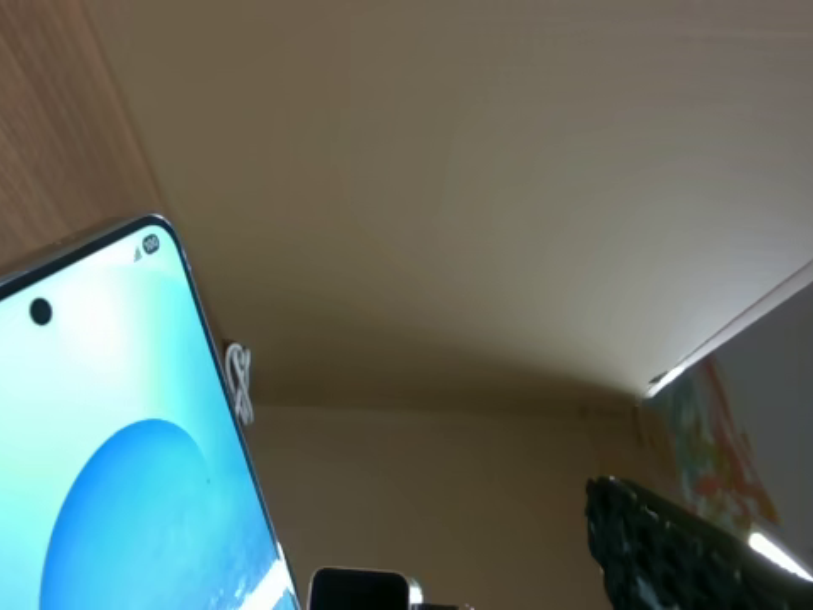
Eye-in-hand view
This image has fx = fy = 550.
Could you work out how far sideways the hand needs to shift to line up with the phone seen at (33, 482)?
(A) 4 cm to the left (B) 4 cm to the right
A

From this vantage point, how far off is the phone seen at (33, 482)?
(A) 7 cm (B) 12 cm
A

